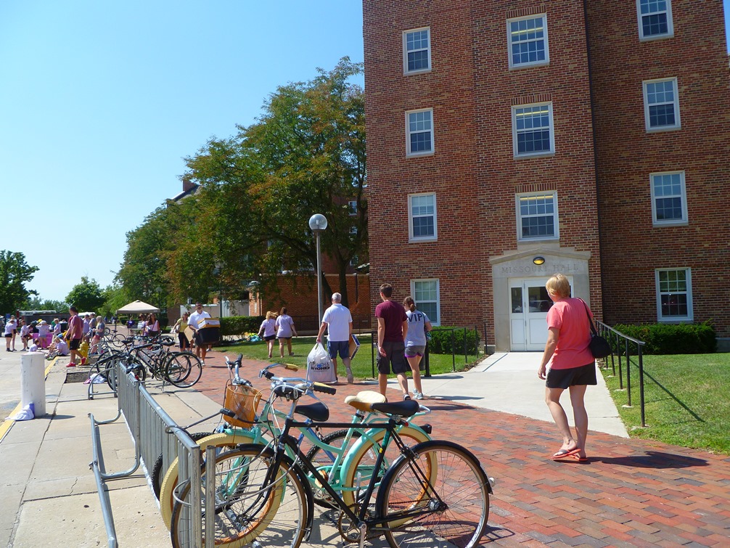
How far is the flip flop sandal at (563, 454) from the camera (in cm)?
533.0
